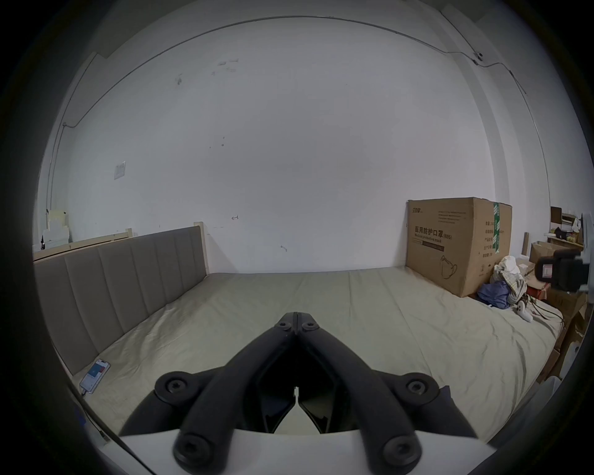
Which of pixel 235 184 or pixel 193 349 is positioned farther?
pixel 235 184

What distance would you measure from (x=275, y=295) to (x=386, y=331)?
1.779 ft

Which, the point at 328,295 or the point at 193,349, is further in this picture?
the point at 328,295

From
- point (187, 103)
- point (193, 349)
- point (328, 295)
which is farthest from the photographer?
point (187, 103)

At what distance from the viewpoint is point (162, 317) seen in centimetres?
56.2

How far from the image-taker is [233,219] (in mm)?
1177

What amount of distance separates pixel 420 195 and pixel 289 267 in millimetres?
1159

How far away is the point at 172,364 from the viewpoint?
1.110ft

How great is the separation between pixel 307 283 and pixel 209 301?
553 mm

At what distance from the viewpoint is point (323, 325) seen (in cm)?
58.3

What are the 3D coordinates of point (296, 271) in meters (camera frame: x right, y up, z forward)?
(-0.004, -0.240, 1.229)

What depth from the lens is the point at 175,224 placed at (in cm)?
118.1

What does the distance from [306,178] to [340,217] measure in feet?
1.145

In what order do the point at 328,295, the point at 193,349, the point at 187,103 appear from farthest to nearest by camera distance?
the point at 187,103
the point at 328,295
the point at 193,349

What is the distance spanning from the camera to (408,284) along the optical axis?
0.855 m

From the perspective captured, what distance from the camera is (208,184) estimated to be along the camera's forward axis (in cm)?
114.0

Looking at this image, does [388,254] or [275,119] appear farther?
[388,254]

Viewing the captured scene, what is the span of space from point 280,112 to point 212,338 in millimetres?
1391

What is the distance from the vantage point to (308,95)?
103.2 cm

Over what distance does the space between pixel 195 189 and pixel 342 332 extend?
1.303m

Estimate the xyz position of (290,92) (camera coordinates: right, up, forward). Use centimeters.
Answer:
(-5.6, 110.4, 103.0)

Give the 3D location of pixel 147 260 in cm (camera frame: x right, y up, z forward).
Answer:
(-68.2, -10.2, 60.4)

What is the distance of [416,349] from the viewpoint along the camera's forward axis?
0.383 m
